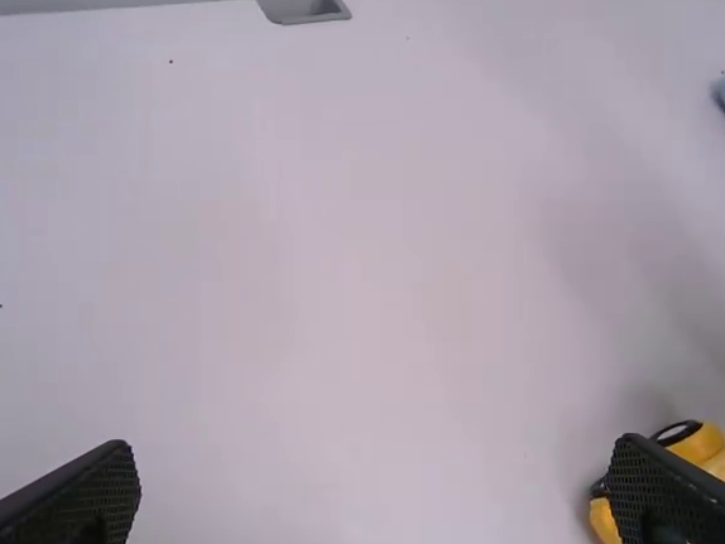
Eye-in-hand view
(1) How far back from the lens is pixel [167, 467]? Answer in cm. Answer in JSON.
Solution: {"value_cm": 19.5}
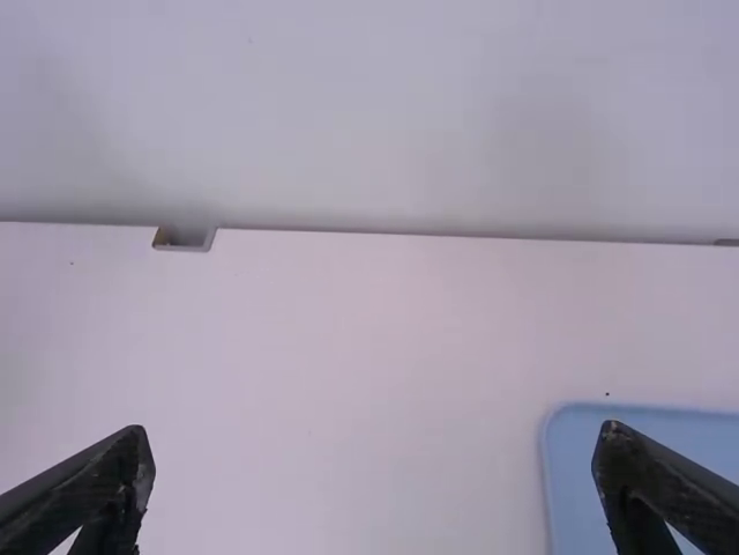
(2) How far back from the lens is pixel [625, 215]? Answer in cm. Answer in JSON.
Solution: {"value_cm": 46.1}
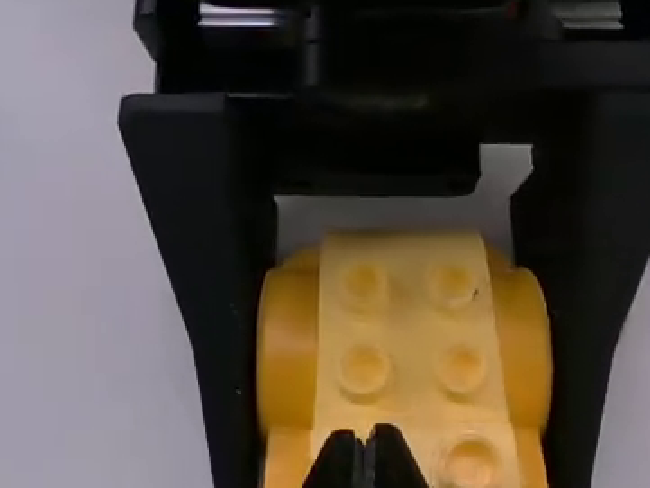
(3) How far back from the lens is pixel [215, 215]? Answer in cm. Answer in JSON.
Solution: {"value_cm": 12.2}
